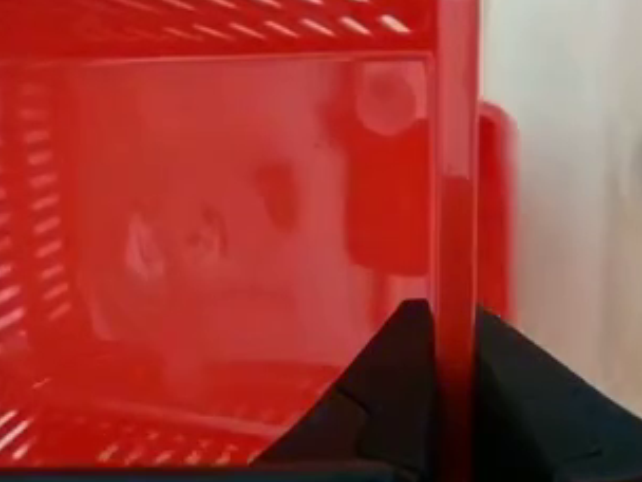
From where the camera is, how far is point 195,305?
184 millimetres

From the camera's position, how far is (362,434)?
0.212 feet

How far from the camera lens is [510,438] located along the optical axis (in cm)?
6.9

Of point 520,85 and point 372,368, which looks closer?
point 372,368

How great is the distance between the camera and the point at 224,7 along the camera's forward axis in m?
0.123

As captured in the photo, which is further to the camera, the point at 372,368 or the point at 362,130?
the point at 362,130

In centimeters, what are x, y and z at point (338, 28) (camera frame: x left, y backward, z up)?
(-0.4, -14.0, 4.4)

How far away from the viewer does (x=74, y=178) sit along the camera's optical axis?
19.0 cm

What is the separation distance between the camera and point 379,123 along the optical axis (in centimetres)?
16.1

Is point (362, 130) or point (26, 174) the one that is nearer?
point (362, 130)

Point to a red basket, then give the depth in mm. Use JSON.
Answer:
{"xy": [93, 227], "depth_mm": 190}

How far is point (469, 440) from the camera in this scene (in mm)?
84

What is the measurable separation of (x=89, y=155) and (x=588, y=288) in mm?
160

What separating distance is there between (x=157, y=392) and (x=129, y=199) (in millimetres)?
52

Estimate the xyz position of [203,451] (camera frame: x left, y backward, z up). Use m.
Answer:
(0.030, -0.180, -0.054)

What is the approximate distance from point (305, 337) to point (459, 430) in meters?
0.094

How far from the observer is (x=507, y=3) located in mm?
241

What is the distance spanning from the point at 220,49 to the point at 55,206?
2.59 inches
